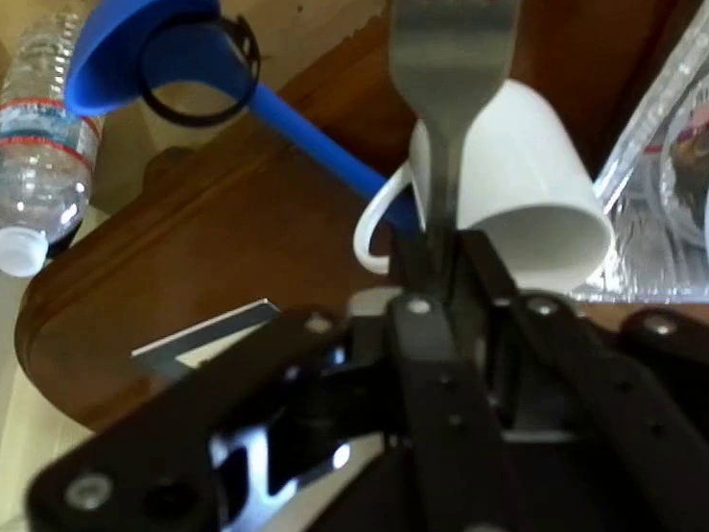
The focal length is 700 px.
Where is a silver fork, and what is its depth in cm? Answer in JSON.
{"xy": [454, 27], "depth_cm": 15.4}
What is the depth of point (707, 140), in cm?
37.0
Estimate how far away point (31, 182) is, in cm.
40.1
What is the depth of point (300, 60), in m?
0.548
